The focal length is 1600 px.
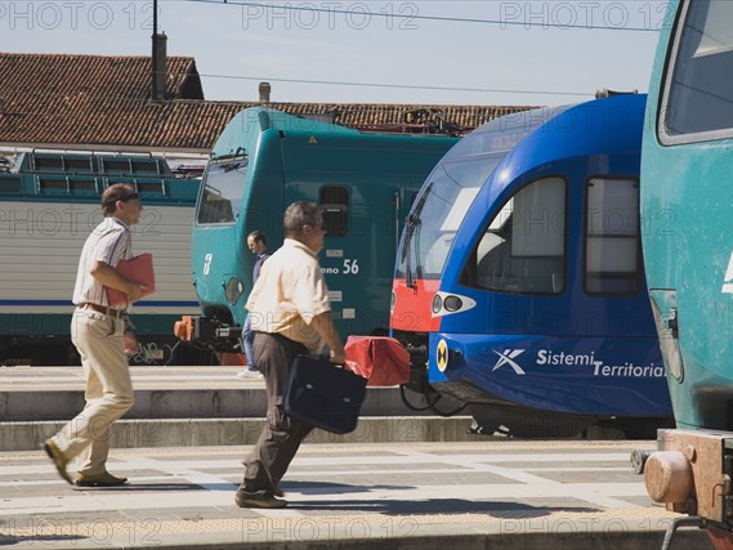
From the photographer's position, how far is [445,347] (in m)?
12.8

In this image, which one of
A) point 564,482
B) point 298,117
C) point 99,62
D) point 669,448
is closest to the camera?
point 669,448

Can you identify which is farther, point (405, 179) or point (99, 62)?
point (99, 62)

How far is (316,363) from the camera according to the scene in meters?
8.68

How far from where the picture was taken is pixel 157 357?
2669cm

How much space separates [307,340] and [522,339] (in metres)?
3.96

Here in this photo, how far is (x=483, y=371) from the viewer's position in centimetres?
1255

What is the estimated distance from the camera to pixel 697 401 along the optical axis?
6.05 metres

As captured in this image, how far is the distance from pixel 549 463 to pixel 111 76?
53454 mm

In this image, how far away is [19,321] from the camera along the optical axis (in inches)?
1042

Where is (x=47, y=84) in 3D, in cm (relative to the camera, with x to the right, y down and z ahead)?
(-1233, -736, 6173)

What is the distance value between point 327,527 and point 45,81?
56.0 meters

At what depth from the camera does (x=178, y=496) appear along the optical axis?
950cm

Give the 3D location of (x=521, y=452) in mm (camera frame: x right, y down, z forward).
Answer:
(1193, 1372, 12335)

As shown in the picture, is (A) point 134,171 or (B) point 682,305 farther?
(A) point 134,171

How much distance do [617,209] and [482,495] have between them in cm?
385

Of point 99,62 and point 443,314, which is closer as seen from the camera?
point 443,314

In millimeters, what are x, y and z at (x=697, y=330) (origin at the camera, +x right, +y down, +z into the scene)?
(1241, 208, 5991)

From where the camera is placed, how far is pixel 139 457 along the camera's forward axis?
11846 millimetres

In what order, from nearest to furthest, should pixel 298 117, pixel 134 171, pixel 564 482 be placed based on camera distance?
pixel 564 482 → pixel 298 117 → pixel 134 171

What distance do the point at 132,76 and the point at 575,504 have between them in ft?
182

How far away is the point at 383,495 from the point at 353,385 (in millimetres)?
1128

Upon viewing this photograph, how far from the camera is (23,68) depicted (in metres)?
62.9
